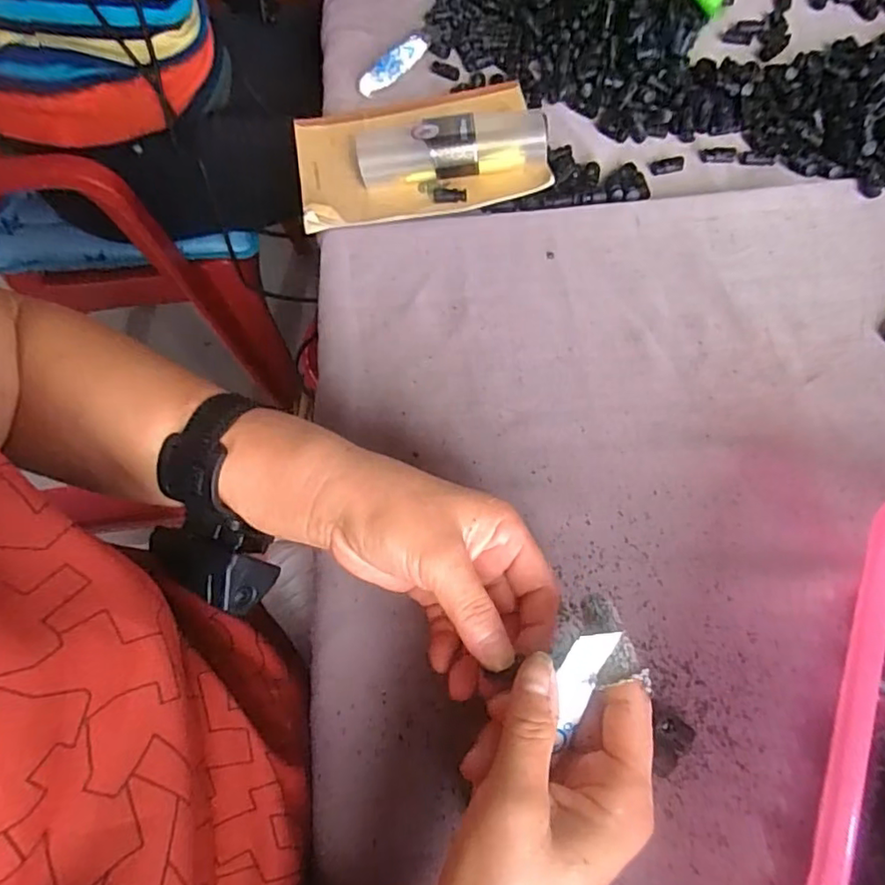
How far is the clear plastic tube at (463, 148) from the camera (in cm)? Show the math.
Endpoints: (355, 160), (547, 134)
Actual size ~ 16.0 cm
Size in pixels = sqrt((547 - 355)**2 + (160 - 134)**2) = 194 px
Focal length ~ 580 px
Distance = focal length * actual size / size in pixels = 580 * 16.0 / 194 = 47.8 cm
